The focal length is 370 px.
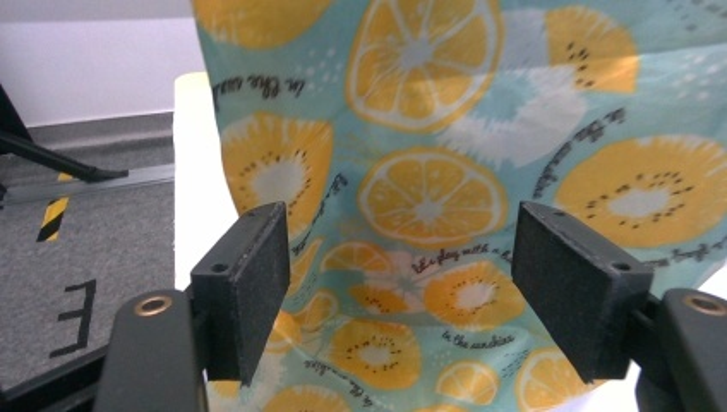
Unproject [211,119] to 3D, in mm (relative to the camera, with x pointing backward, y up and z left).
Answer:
(-403, 94, 166)

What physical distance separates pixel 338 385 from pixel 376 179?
0.100m

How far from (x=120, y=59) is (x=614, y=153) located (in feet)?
5.027

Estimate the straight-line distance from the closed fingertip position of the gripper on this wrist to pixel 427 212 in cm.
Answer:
3.1

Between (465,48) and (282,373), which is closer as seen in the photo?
(465,48)

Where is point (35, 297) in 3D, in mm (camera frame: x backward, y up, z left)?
(-900, -223, 803)

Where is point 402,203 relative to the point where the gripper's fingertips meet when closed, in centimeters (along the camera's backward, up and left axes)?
(-2.6, 0.8, -0.5)

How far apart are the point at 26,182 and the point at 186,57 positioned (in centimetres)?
65.6

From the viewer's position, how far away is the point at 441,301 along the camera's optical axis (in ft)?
0.572

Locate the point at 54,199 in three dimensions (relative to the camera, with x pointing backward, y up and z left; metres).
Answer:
(-1.143, 0.019, 0.961)

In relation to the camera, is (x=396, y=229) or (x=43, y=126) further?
(x=43, y=126)

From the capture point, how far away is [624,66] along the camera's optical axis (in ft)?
0.368

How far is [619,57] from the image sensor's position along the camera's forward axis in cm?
11.1

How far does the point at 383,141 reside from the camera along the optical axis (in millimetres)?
128

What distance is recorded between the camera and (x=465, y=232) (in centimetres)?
14.7

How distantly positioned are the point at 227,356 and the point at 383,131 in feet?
0.275

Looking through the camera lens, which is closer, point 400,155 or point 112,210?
point 400,155

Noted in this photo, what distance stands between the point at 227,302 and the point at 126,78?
1549 millimetres

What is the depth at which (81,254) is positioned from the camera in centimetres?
100.2

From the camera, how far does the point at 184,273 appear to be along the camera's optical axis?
0.815ft

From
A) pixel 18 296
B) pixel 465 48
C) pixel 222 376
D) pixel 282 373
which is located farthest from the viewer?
pixel 18 296

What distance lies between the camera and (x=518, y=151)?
0.126 meters

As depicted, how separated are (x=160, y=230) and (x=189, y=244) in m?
0.940

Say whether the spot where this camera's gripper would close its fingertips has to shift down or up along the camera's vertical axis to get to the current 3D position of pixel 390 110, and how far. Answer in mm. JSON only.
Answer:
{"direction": "up", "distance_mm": 39}

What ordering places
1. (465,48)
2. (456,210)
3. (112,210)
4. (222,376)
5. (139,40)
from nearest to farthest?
(222,376), (465,48), (456,210), (112,210), (139,40)

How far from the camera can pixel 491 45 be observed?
0.113 m

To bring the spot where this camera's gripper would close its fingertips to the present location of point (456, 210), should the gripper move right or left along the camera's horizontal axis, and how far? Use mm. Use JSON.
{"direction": "right", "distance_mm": 25}
